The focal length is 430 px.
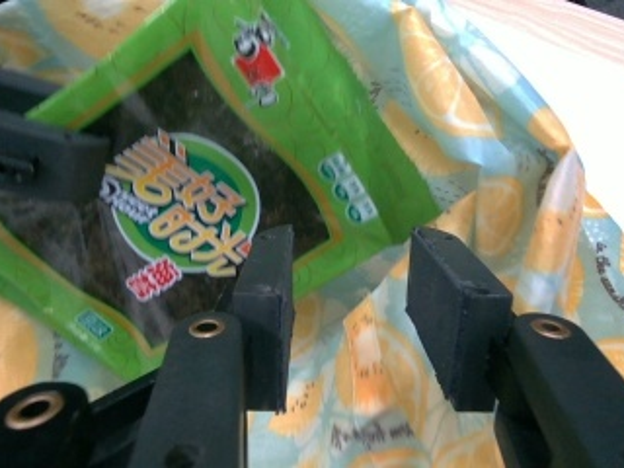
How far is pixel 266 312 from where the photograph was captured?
0.071 metres

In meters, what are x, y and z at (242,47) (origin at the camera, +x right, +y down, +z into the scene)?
(-0.022, -0.060, 0.136)

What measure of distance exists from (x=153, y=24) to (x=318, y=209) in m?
0.083

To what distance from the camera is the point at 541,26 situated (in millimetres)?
345

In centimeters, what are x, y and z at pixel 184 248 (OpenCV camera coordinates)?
(-4.9, 0.6, 16.2)

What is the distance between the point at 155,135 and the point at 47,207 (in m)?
0.047

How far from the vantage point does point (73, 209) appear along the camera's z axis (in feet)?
0.495

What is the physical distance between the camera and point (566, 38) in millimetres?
334

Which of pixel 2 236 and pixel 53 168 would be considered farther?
pixel 2 236

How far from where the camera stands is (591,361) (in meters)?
0.059

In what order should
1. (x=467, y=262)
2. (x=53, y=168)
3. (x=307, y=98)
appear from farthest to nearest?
1. (x=307, y=98)
2. (x=53, y=168)
3. (x=467, y=262)

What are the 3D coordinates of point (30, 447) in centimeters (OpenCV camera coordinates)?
(-3.3, 2.5, 4.9)

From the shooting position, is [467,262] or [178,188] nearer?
[467,262]

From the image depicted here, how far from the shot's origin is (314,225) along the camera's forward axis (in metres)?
0.168

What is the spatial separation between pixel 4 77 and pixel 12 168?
0.129ft

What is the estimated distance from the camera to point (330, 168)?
0.158 metres

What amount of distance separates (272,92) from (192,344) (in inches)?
4.03

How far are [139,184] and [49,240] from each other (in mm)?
41

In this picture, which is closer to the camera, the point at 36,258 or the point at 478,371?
the point at 478,371

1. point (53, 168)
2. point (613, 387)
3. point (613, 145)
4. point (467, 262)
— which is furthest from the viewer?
point (613, 145)

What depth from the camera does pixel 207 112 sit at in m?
0.144

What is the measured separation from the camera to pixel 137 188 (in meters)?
0.149

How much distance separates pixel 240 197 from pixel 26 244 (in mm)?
80
